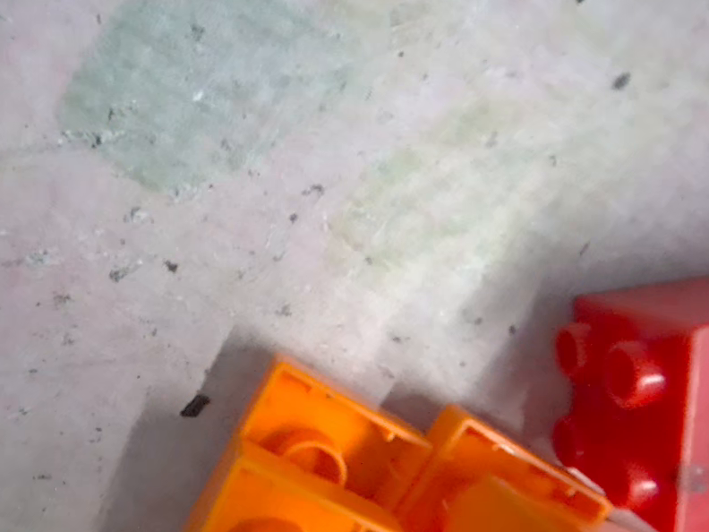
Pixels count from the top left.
Depth estimate for pixel (x=414, y=102), please. A rough figure will do.
Somewhere near 5 inches.
how far is it pixel (x=260, y=167) to pixel (x=556, y=60)
A rough figure will do.
Straight line: 2 inches.
So how far away from us is pixel (x=556, y=60) in this picture? A rough figure will do.
Somewhere near 5 inches.
How far apart are pixel (x=294, y=248) and pixel (x=580, y=392) in real space, point to point? A rough figure will do.
I get 2 inches.
Find the distance between pixel (x=161, y=74) and the camera. A rough figure will do.
Approximately 4 inches.
How far does pixel (x=161, y=74) sit from pixel (x=448, y=126)? A rough figure will do.
Around 2 inches.
what depth is pixel (x=260, y=167) at
A rough figure will do.
I'd estimate 5 inches.
